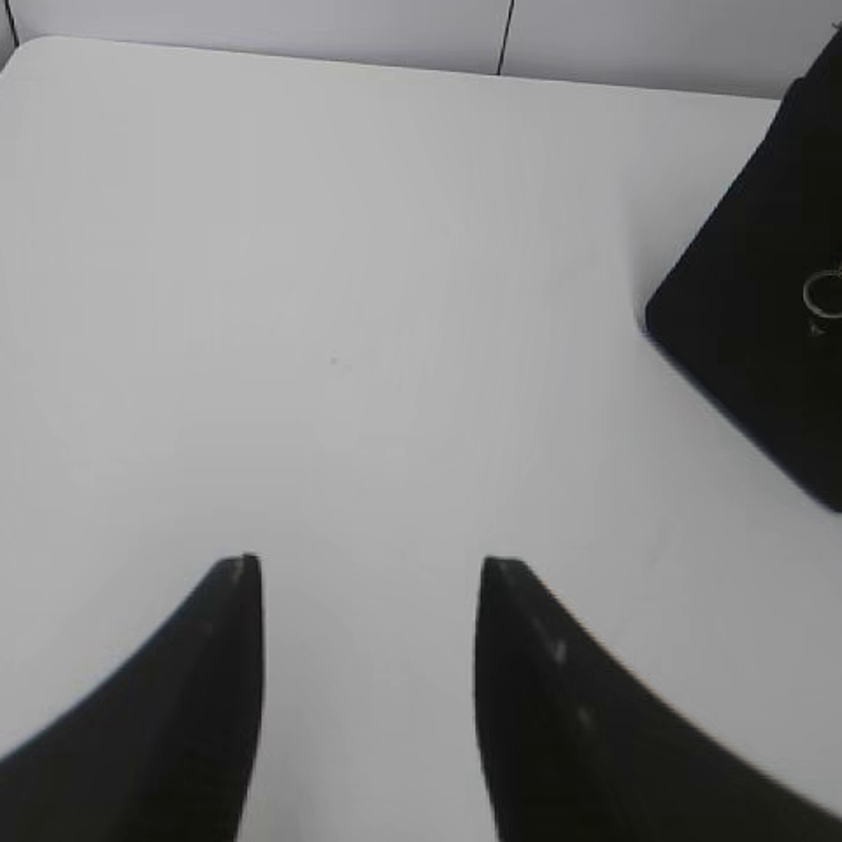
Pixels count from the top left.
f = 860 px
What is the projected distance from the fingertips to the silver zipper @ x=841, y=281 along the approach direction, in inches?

11.5

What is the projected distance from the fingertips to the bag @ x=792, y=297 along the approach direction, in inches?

12.1

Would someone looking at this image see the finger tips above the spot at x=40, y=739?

yes

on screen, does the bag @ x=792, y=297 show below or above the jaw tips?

above

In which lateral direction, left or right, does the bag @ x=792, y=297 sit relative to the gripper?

right

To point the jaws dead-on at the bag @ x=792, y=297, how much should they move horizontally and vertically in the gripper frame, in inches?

8.2 right, 1.4 down

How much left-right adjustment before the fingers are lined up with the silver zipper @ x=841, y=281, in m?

0.221 right

